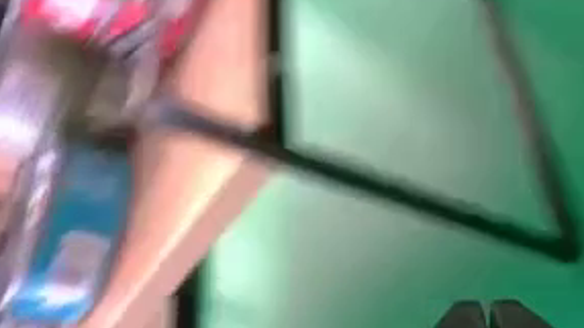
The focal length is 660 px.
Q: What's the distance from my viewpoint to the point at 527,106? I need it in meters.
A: 0.31 meters
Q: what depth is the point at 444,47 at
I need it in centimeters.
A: 40 centimeters
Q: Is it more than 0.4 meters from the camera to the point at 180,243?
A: Nope
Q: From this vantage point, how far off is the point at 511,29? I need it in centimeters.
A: 35 centimeters
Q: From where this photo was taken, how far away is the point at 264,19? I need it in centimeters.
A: 24 centimeters
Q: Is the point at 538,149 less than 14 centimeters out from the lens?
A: Nope
